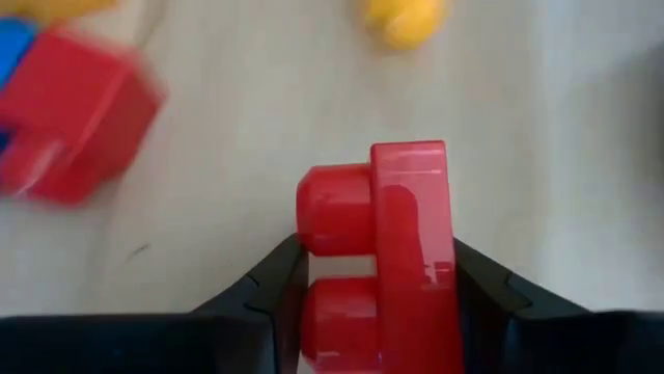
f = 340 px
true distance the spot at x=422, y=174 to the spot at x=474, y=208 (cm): 9
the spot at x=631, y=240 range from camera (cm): 16
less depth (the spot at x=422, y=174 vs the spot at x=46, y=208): spot at x=422, y=174
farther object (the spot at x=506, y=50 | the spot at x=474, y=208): spot at x=506, y=50
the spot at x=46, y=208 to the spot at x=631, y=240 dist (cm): 26
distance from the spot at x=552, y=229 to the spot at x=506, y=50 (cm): 10
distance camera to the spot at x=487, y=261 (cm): 8
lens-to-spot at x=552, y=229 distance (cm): 16
